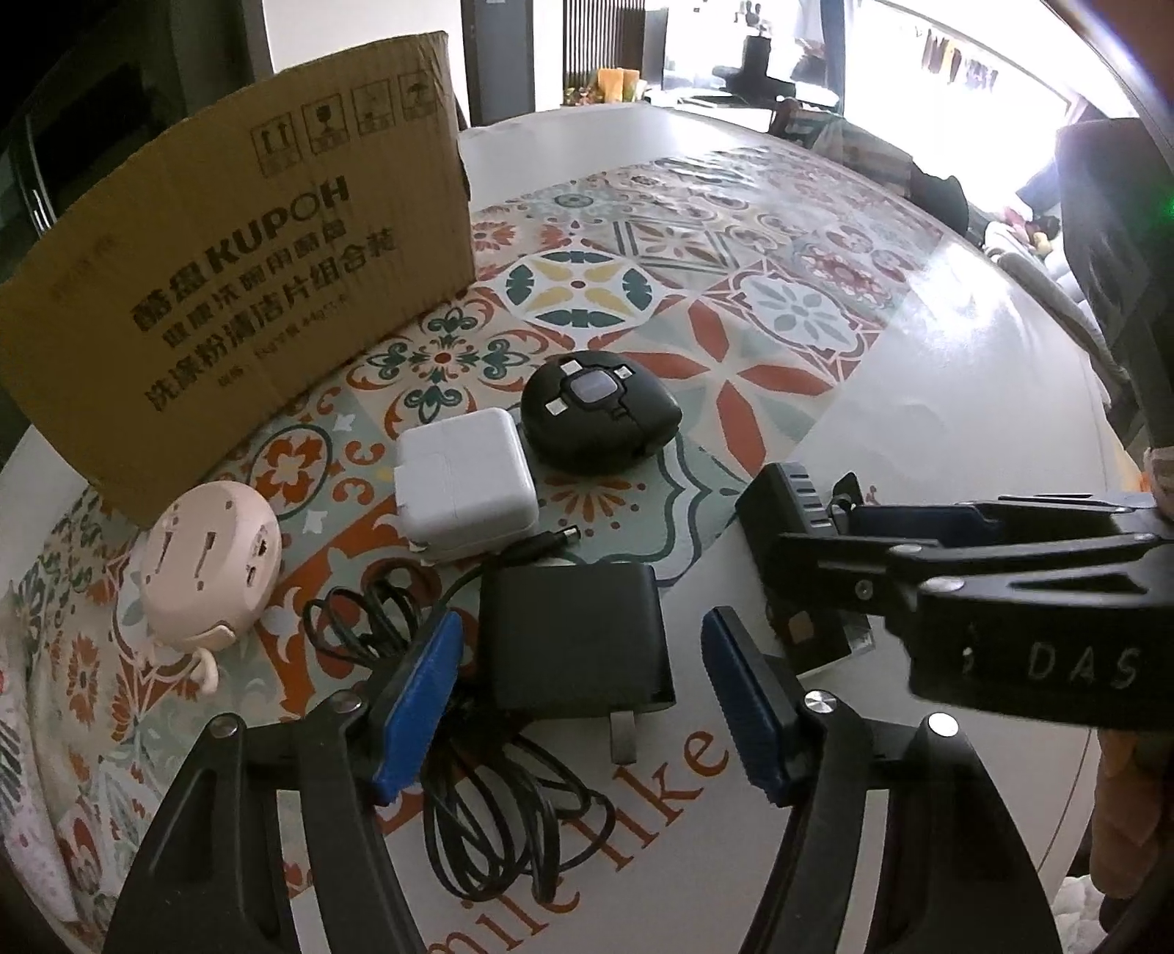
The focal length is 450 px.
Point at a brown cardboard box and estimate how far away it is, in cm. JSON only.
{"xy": [242, 271], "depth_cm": 12.3}
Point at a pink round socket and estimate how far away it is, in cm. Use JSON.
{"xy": [209, 564], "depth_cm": 11.2}
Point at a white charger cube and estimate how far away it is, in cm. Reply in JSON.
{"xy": [465, 492], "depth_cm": 13.4}
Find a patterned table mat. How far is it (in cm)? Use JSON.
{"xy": [770, 308], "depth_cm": 23.4}
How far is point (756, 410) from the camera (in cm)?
19.1
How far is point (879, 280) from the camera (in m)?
0.271
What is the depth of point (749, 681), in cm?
8.2
